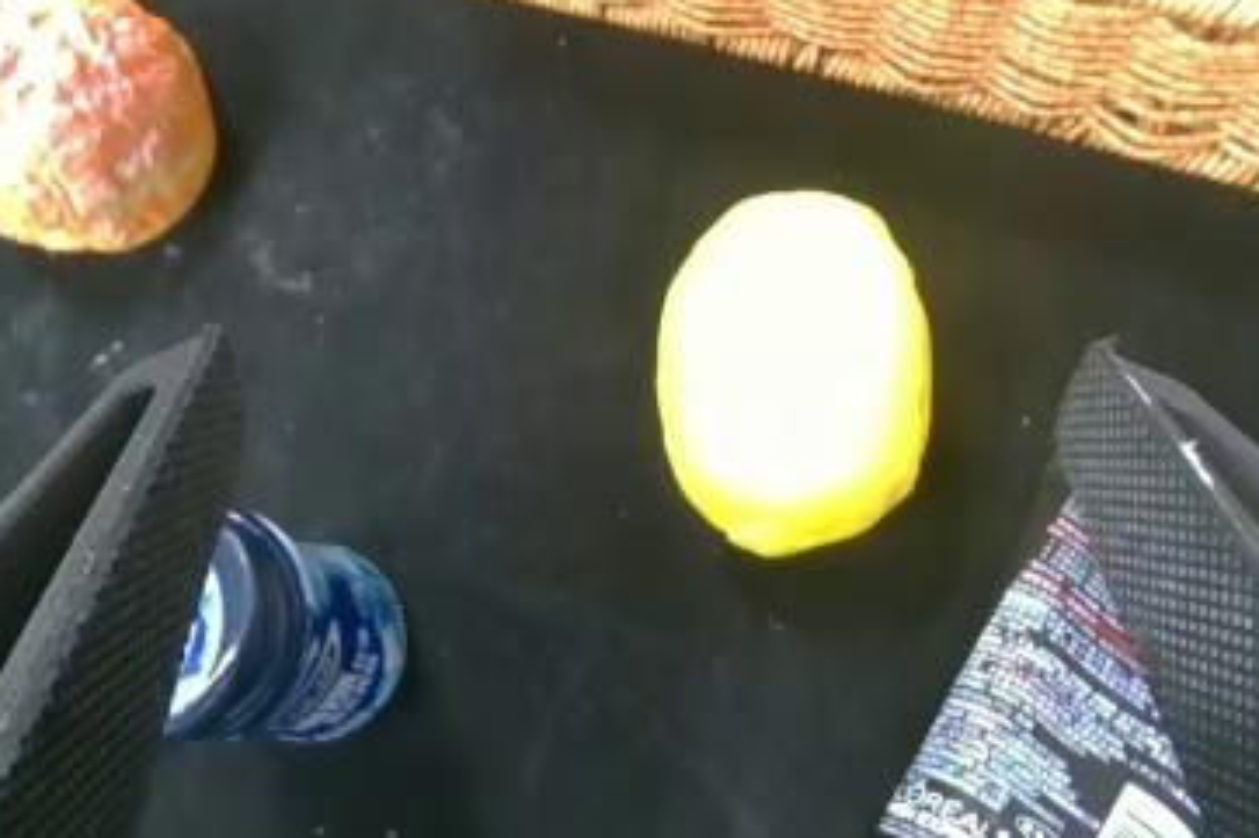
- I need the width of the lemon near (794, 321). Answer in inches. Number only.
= 2.2
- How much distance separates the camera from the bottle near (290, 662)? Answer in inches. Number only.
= 8.8
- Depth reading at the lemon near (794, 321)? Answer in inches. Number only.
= 9.1
